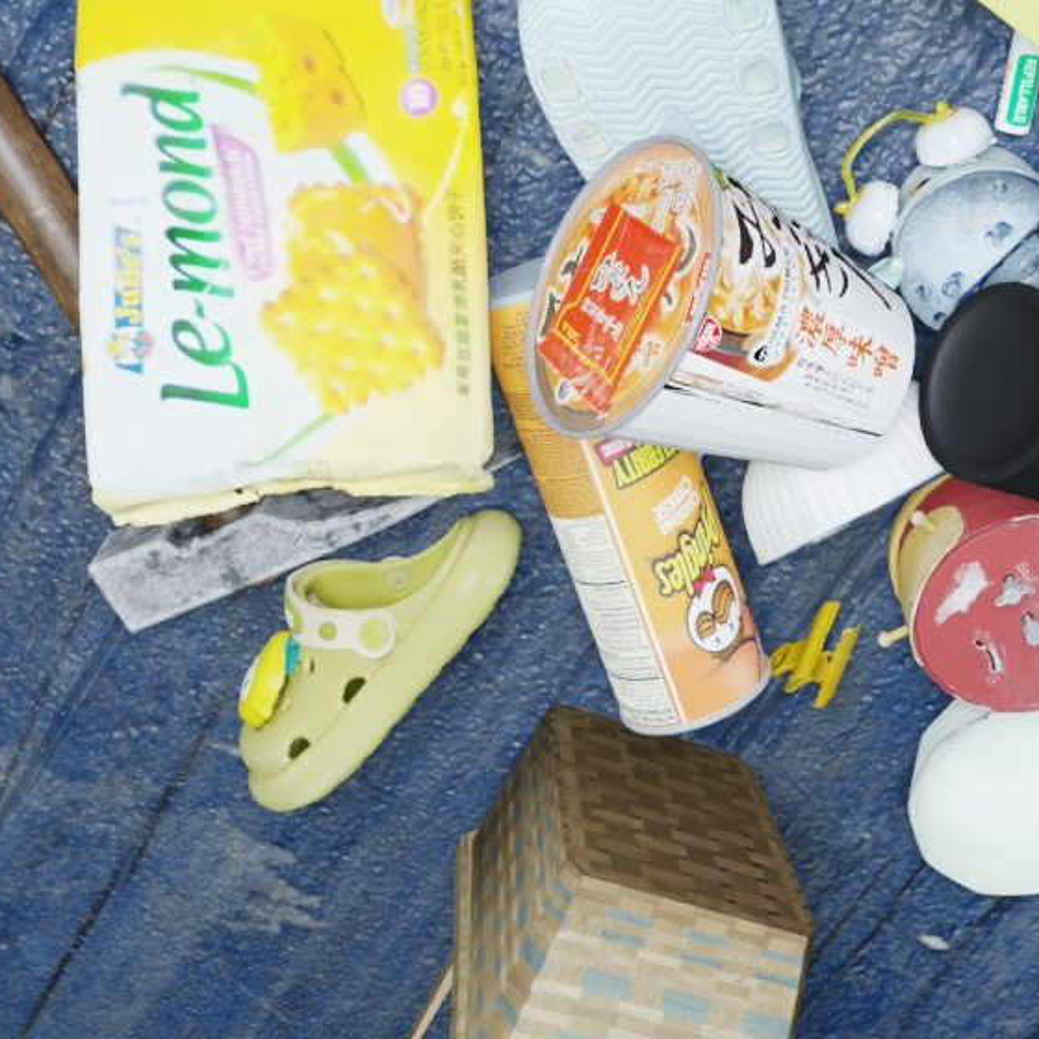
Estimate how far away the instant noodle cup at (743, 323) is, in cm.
69.2
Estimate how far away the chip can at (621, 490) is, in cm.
77.8
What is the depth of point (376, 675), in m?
0.774
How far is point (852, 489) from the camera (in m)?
0.753
